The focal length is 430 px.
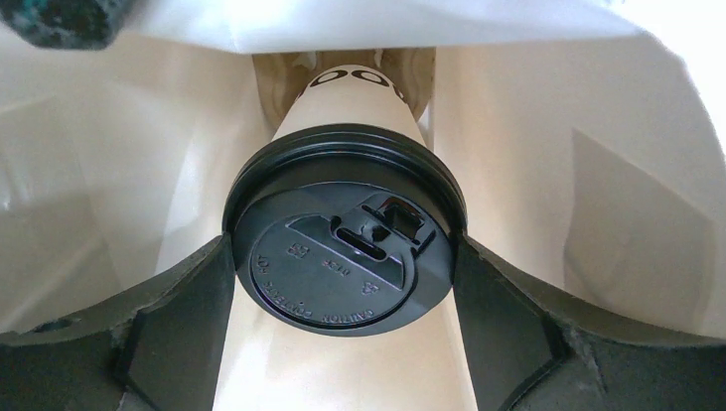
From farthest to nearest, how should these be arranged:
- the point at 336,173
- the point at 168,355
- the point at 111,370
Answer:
the point at 336,173
the point at 168,355
the point at 111,370

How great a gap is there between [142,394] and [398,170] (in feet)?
0.287

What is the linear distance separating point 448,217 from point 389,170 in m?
0.024

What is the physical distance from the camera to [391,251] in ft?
0.440

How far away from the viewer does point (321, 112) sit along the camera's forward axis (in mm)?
153

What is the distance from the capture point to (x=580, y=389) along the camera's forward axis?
0.222 ft

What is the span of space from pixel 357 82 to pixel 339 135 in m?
0.066

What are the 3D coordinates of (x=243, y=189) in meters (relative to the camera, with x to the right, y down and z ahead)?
(-0.037, -0.005, 0.131)

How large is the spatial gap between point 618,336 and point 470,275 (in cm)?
5.9

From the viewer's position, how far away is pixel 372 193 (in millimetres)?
125

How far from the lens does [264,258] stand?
0.134 m

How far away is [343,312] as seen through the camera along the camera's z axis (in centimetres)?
14.2

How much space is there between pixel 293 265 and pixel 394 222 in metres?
0.035

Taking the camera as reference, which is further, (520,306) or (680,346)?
(520,306)

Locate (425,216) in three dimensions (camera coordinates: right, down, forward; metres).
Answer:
(0.019, 0.003, 0.129)

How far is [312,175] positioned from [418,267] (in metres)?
0.044

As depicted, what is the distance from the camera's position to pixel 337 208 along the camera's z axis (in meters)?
0.127

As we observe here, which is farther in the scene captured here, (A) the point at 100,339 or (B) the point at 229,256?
(B) the point at 229,256

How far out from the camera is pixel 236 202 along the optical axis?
0.434 feet

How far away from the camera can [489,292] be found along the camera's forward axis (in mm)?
110

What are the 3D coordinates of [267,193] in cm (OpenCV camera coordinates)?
(-2.8, -0.4, 12.6)

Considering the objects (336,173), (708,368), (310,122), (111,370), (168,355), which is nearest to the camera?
(708,368)

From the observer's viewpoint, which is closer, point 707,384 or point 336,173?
point 707,384
